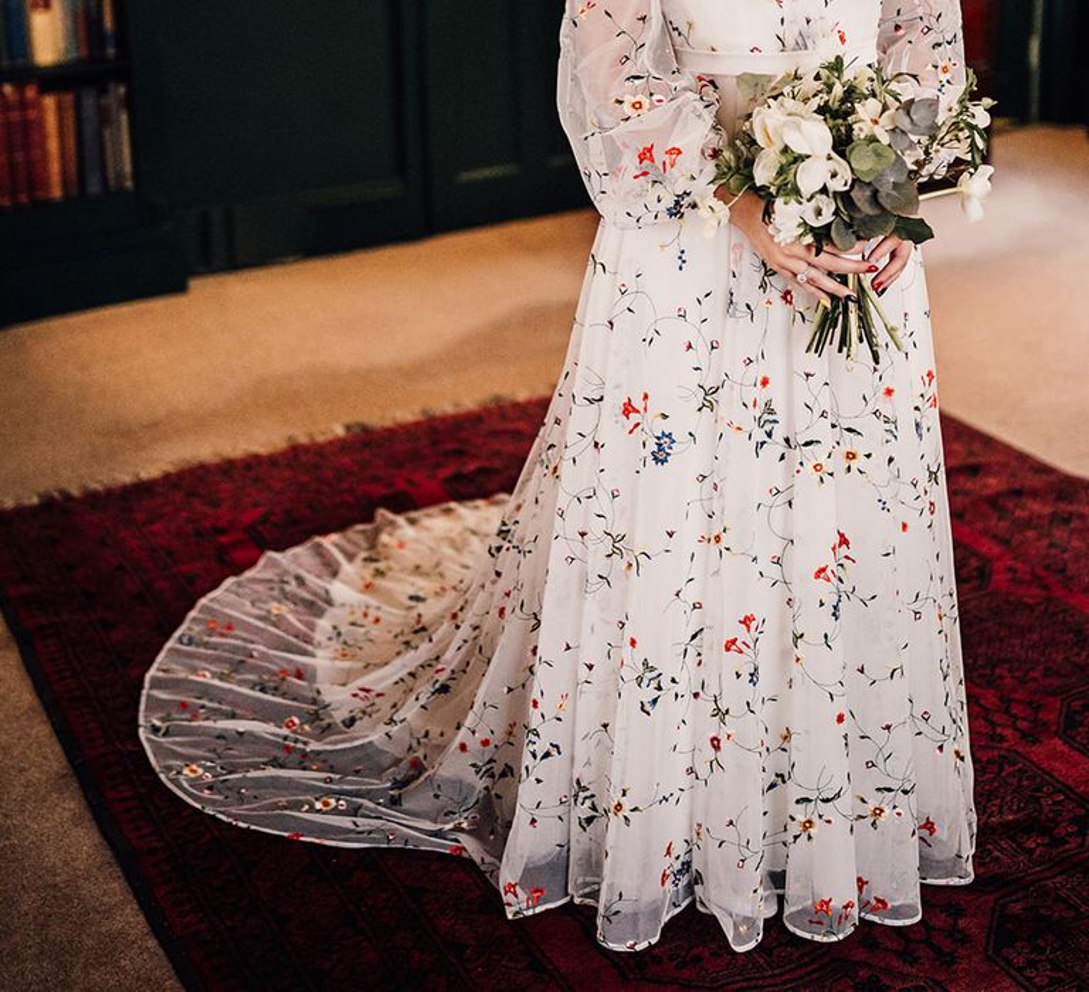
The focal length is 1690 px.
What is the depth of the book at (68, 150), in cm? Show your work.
Opposite edges: (66, 91), (72, 197)
Actual span ~ 30.4 cm
Span in the image = sqrt((72 - 66)**2 + (197 - 91)**2) = 106 px
Depth = focal length * actual span / span in the image = 1690 * 30.4 / 106 = 484.7 cm
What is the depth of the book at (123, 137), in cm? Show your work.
Opposite edges: (121, 85), (128, 190)
Actual span ~ 30.6 cm
Span in the image = sqrt((128 - 121)**2 + (190 - 85)**2) = 105 px
Depth = focal length * actual span / span in the image = 1690 * 30.6 / 105 = 492.5 cm
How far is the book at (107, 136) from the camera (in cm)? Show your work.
Opposite edges: (103, 93), (112, 191)
Actual span ~ 28.5 cm
Span in the image = sqrt((112 - 103)**2 + (191 - 93)**2) = 98 px
Depth = focal length * actual span / span in the image = 1690 * 28.5 / 98 = 491.5 cm
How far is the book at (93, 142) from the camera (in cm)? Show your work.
Opposite edges: (87, 88), (94, 196)
Actual span ~ 31.0 cm
Span in the image = sqrt((94 - 87)**2 + (196 - 88)**2) = 108 px
Depth = focal length * actual span / span in the image = 1690 * 31.0 / 108 = 485.1 cm
